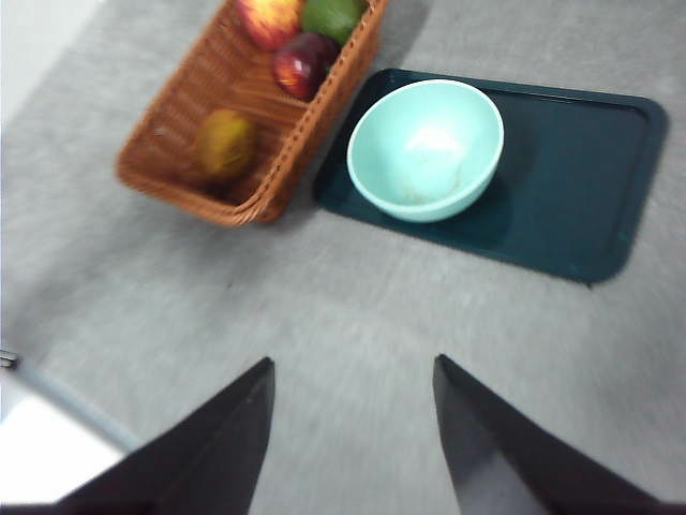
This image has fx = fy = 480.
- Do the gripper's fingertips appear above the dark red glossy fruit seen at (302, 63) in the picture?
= no
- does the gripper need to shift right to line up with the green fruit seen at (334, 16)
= no
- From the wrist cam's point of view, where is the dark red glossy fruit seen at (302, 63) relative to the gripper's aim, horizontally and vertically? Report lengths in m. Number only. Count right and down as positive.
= [-0.045, -0.076]
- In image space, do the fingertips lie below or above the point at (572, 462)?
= above
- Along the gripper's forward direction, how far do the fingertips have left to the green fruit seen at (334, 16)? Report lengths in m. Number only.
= 0.410
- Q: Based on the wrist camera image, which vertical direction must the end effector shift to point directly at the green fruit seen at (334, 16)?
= up
